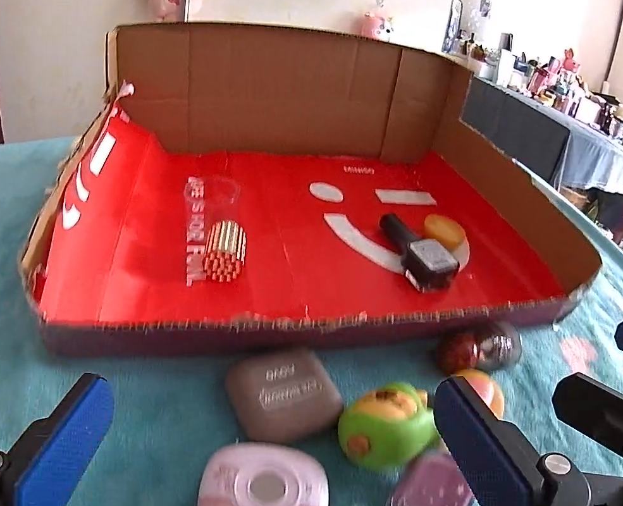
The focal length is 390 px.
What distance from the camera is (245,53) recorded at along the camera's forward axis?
333 mm

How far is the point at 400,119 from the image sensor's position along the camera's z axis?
0.412m

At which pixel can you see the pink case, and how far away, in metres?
(263, 495), 0.125 metres

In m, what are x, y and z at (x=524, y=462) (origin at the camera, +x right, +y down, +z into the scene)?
(0.048, 0.045, 0.068)

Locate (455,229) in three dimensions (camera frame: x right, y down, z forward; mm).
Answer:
(124, -21, 319)

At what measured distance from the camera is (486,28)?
144.0 cm

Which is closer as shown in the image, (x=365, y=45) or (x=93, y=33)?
(x=365, y=45)

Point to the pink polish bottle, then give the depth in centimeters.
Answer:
(429, 495), 13.6 centimeters

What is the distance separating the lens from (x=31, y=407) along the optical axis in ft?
0.471

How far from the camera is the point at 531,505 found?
0.057 m

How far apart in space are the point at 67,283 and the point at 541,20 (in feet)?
7.221

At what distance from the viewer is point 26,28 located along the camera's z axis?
35.98 inches

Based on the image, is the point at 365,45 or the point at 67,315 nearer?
the point at 67,315

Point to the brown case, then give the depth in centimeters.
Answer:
(285, 393), 17.1 centimeters

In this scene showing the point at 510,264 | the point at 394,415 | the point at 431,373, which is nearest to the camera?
the point at 394,415

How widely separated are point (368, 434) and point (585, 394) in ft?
0.289

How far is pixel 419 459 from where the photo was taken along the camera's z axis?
0.148m

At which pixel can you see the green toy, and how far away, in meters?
(384, 425), 0.147 meters

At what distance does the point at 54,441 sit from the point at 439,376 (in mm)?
203

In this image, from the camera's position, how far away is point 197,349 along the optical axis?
18.0cm

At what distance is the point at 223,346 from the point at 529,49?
2.084 m
